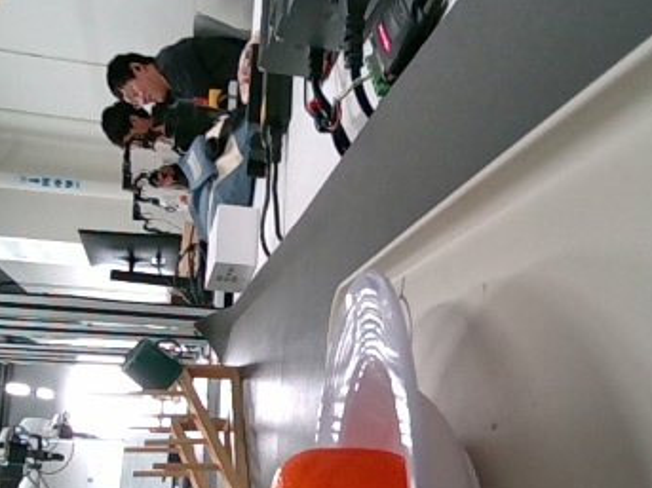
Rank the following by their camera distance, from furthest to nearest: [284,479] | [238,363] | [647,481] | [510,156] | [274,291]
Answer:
[238,363] > [274,291] > [284,479] > [510,156] > [647,481]

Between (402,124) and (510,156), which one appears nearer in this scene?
(510,156)

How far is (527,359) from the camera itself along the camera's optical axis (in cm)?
21.8

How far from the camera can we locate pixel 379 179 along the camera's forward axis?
42.3cm

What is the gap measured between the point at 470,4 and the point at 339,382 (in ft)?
0.541

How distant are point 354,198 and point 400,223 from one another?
0.107 meters

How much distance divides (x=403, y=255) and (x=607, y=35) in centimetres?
15.5

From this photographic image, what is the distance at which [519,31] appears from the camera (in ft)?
0.841

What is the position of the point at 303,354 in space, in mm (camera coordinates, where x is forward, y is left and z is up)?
(601, 18, -91)

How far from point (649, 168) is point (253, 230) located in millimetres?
991

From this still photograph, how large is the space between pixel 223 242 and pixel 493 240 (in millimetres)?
914

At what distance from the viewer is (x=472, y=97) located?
294mm

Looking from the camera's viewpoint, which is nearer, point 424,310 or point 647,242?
point 647,242

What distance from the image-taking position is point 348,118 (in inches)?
20.79

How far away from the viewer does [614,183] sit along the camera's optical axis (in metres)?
0.184

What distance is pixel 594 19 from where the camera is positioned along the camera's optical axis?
0.208 meters

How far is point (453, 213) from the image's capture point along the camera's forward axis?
0.897 ft

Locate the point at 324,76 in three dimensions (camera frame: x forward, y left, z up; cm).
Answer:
(58.7, 0.1, 12.8)

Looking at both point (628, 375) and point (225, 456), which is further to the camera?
point (225, 456)

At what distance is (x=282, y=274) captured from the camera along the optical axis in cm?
77.5

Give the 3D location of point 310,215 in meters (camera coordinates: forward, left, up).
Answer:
(0.640, 0.012, 0.023)

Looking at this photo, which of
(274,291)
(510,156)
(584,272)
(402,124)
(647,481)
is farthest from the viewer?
(274,291)

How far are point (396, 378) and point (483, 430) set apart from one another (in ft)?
0.233
